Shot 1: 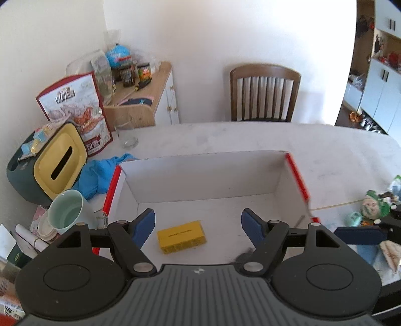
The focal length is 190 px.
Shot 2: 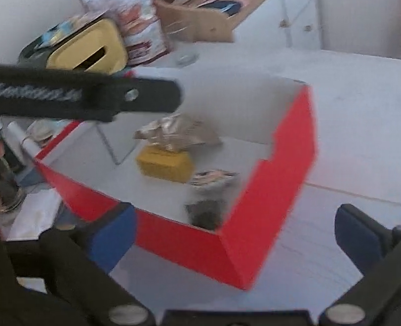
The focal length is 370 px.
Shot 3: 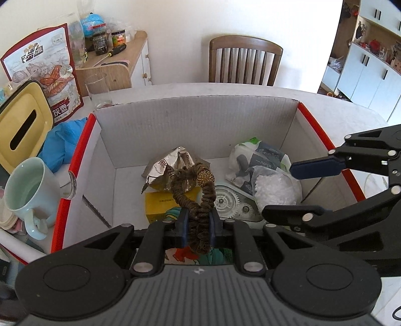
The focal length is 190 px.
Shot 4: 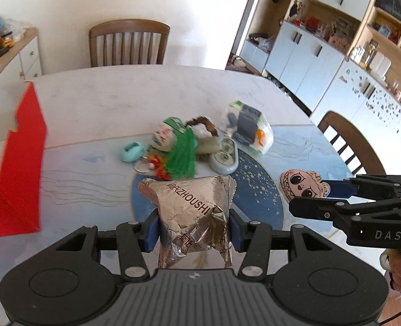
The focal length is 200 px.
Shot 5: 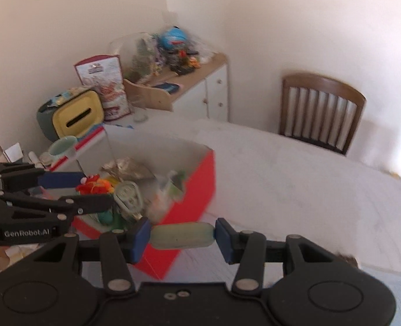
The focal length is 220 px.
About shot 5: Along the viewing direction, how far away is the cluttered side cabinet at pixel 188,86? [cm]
around 82.1 cm
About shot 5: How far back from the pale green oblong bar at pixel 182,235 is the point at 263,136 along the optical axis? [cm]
around 43.4 cm
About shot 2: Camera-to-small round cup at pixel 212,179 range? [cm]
around 42.7 cm
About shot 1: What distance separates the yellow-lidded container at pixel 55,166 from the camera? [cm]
around 31.9 cm
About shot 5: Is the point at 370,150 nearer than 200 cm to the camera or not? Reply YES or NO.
YES
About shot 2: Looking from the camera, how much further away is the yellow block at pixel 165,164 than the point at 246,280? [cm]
around 13.2 cm
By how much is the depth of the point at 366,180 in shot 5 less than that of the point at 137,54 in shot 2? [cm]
34.4 cm
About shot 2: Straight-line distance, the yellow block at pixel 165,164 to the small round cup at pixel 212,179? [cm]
around 7.8 cm
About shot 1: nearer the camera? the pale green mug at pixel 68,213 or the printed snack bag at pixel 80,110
the pale green mug
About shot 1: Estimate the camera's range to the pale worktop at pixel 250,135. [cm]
around 49.0 cm
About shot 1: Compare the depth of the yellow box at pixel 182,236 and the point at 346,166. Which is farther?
the point at 346,166
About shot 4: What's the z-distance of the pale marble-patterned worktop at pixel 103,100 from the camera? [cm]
around 38.1 cm
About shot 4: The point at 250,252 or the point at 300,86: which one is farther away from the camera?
the point at 300,86
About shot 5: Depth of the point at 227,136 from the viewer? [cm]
around 57.9 cm
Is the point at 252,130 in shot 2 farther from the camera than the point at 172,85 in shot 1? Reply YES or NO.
NO
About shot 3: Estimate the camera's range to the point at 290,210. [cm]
around 11.6 cm
